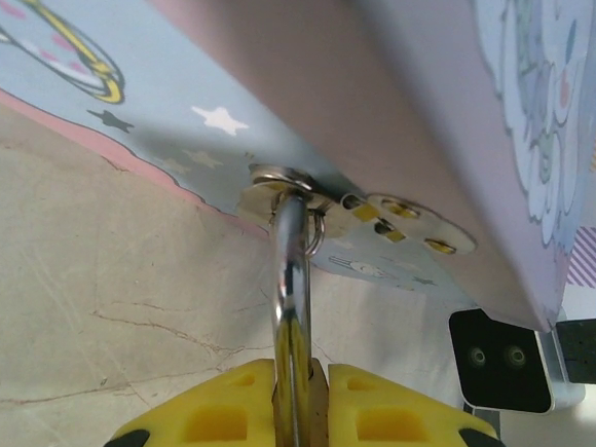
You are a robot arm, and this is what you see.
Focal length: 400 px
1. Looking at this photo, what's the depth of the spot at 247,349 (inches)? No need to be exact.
5 in
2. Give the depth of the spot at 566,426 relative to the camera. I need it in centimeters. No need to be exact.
15 cm
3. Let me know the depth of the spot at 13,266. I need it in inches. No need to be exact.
3 in
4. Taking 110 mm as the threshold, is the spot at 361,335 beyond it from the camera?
yes
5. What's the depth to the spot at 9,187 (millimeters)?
72 mm
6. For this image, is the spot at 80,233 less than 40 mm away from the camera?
no
